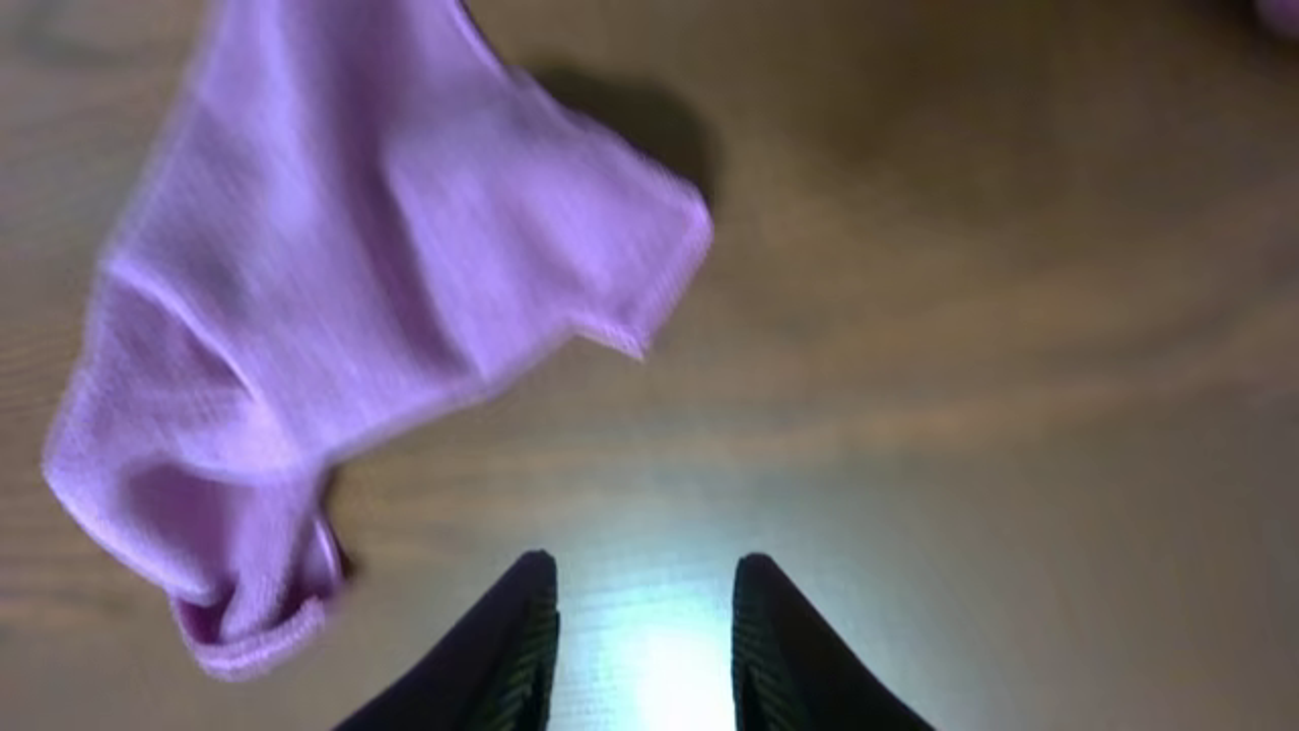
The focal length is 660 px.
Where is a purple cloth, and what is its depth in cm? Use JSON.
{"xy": [390, 226], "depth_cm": 21.6}
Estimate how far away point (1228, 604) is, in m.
0.181
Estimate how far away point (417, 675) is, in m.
0.066
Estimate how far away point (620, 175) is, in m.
0.202
